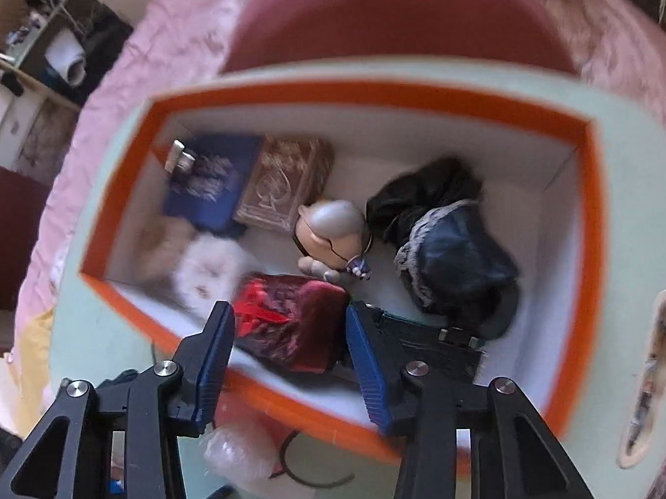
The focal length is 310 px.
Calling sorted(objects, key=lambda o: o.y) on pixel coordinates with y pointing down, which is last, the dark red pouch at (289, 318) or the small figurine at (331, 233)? the dark red pouch
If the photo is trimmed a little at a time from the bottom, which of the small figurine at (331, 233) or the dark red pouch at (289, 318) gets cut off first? the dark red pouch
